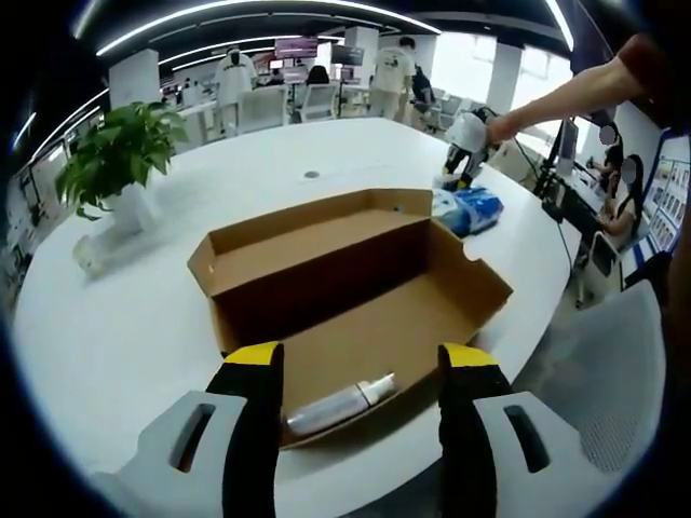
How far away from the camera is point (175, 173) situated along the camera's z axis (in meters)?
0.589

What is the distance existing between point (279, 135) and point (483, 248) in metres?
0.853

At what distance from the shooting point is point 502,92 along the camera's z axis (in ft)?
10.302

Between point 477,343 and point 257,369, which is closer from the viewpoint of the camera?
point 257,369

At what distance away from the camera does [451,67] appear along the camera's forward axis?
3.709 m

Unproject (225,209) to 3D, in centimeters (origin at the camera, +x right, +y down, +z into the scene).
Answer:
(-28.4, -8.8, 43.5)

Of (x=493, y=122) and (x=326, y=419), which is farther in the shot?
(x=493, y=122)

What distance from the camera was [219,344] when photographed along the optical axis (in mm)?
157

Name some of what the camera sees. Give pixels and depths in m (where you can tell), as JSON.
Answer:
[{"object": "plant", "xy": [113, 162]}, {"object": "box", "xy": [352, 297], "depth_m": 0.305}, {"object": "packs", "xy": [466, 210], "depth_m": 0.397}, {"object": "tube", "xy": [338, 406], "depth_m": 0.181}]

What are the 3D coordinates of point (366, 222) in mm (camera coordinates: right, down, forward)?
(16, -40, 330)

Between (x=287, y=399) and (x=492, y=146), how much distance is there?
55.8 cm

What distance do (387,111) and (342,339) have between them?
280.1cm

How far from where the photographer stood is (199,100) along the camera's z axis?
3.232 meters

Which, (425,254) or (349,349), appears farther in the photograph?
(425,254)

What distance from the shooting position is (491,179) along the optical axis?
2.200 ft

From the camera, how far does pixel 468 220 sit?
15.94 inches

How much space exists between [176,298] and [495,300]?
1.489ft

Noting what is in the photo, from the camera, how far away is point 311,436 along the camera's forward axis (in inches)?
6.24
